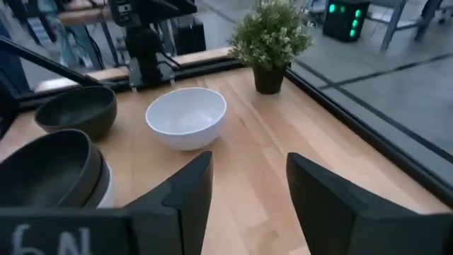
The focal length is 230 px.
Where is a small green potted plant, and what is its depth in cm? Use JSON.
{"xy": [272, 42], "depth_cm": 47.5}
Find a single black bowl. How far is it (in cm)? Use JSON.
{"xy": [75, 110], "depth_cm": 49.9}
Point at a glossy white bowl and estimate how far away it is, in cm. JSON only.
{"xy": [185, 116], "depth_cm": 50.7}
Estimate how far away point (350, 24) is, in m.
2.98
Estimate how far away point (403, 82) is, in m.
2.20
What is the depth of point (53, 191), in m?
0.31
